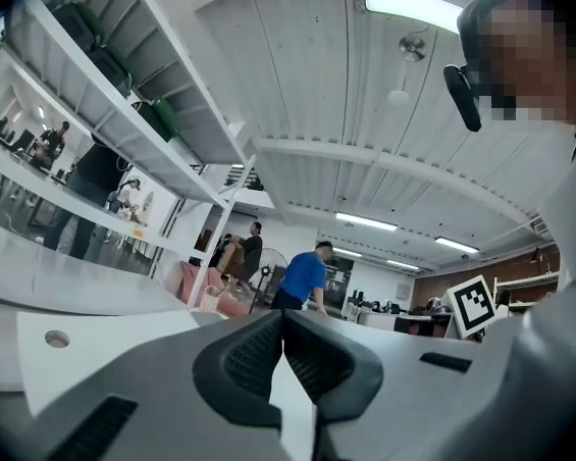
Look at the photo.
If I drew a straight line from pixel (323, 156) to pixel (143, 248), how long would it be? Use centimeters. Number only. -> 405.7
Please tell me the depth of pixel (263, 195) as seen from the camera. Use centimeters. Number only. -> 465.5
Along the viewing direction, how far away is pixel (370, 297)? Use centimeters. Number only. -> 610.0
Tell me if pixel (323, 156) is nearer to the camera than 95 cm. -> no
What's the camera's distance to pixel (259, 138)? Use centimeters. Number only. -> 230.4
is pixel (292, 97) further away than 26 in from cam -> yes
